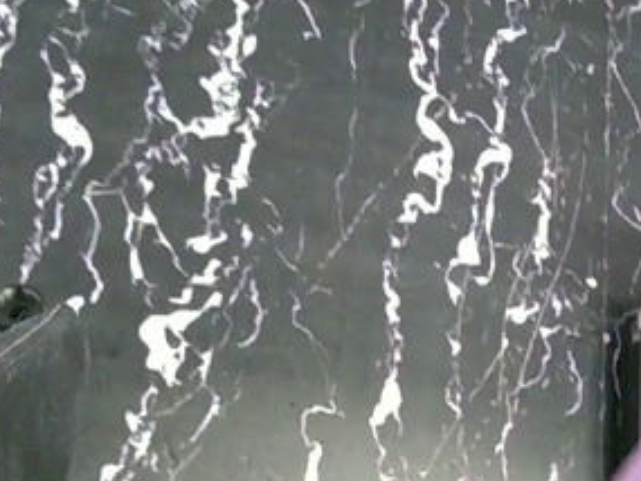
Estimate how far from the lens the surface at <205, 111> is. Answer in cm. Somewhere near 59.8 cm.
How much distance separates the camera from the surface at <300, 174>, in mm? I'd say 591 mm.
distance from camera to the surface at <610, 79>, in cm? Around 66.7 cm.
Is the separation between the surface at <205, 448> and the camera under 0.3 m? nope
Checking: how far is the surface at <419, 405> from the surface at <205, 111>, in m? ~0.219 m
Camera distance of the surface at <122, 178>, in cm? 56.9 cm from the camera.
